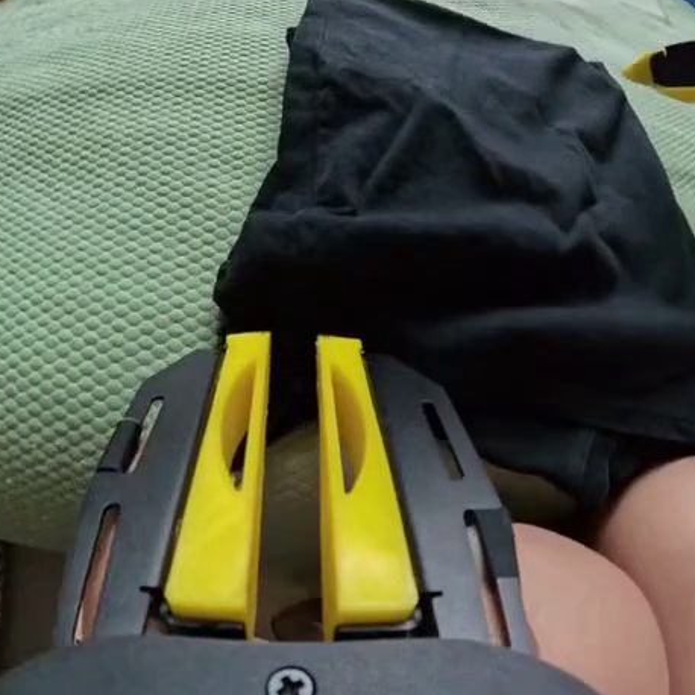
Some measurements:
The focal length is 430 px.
Q: Along the viewing direction, how far away is the spot at (352,581)? Round it.
A: about 0.07 m
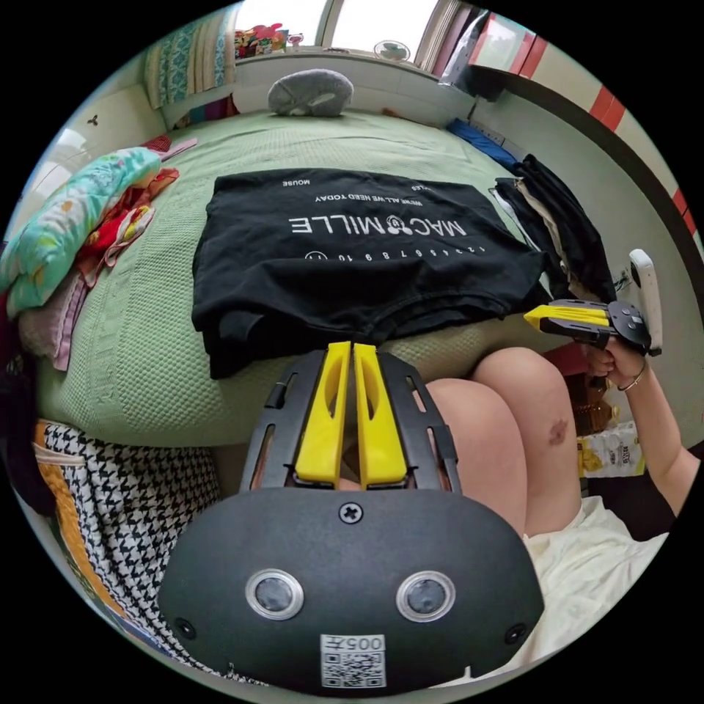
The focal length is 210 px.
Q: Along the viewing direction, how far away is the spot at (318,184)? Round it.
A: about 0.28 m
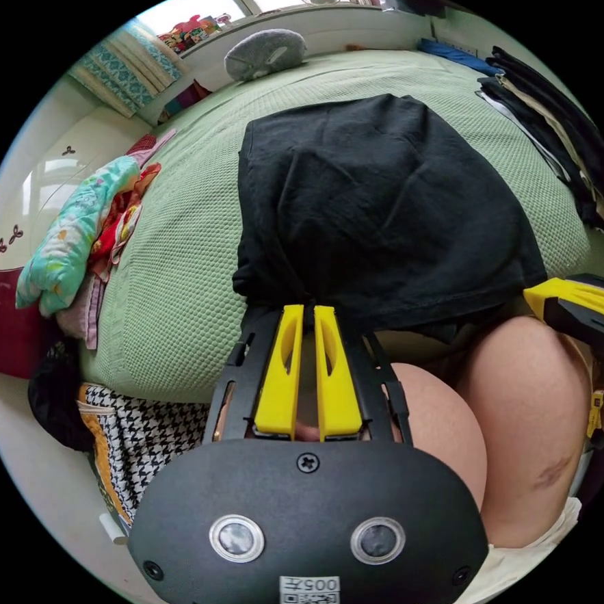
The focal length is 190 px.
Q: Along the viewing direction, how far away is the spot at (169,409)? Round it.
A: about 0.37 m
